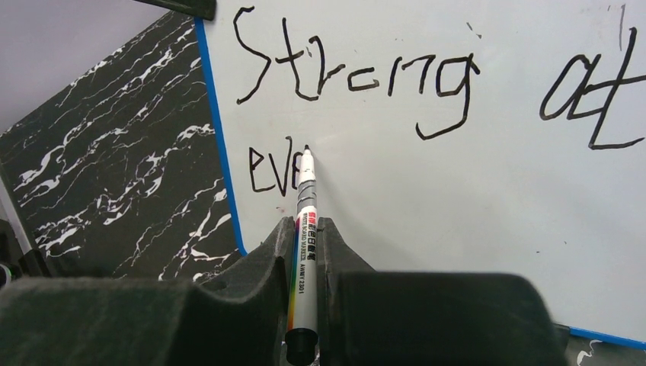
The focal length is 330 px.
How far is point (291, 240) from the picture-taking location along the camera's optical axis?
4.47 inches

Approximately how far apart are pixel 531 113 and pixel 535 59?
2.5 centimetres

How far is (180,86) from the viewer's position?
17.36 inches

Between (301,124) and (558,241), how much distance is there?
0.165 m

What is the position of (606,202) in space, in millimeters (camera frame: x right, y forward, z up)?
(146, 169, -8)

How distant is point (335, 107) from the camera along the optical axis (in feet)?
0.629

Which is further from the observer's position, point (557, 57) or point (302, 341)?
point (557, 57)

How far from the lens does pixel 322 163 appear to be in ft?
0.698

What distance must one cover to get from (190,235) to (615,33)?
0.341m

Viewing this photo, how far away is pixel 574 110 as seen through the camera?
15.3 cm

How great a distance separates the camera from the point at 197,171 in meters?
0.368

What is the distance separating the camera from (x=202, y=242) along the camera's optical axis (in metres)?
0.326

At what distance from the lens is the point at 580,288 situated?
198 mm

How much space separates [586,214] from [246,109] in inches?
8.02

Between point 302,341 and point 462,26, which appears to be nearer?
point 302,341

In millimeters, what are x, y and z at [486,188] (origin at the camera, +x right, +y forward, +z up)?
(92, 186, -1)

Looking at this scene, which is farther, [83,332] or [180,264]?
[180,264]

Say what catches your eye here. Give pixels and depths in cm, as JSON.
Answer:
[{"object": "white board marker", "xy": [307, 191], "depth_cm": 16.9}]
